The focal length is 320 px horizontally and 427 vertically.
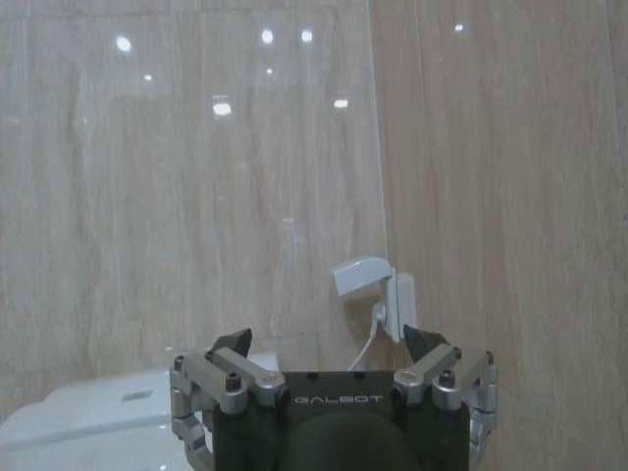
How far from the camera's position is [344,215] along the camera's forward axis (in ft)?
2.49

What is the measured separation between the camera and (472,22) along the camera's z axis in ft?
1.23

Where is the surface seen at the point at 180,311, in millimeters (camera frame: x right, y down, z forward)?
(-308, 124, 704)

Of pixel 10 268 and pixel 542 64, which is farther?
pixel 10 268

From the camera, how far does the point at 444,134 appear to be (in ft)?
1.50

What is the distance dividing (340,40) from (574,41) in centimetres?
63.6

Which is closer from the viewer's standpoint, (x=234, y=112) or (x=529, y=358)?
(x=529, y=358)

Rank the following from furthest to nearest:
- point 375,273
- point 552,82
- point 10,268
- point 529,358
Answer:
point 10,268, point 375,273, point 529,358, point 552,82

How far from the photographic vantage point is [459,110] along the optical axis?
1.353 feet

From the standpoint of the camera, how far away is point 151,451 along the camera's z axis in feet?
1.23

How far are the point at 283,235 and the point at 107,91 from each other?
0.49 metres

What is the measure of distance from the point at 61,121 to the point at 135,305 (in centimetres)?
37.4

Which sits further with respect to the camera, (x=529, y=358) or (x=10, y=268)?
(x=10, y=268)

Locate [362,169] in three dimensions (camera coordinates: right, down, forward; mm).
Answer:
(111, -126, 773)

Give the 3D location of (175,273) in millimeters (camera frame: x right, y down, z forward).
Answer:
(-321, 60, 710)

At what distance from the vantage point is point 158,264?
70.8 cm

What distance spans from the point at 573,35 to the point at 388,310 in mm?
433

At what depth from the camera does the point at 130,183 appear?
0.72 metres

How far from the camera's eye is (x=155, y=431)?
0.41 meters

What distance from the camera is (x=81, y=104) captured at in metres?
0.74

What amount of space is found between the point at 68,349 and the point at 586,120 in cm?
90.4

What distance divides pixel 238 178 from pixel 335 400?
0.66m

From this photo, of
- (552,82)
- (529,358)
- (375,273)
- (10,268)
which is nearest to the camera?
(552,82)
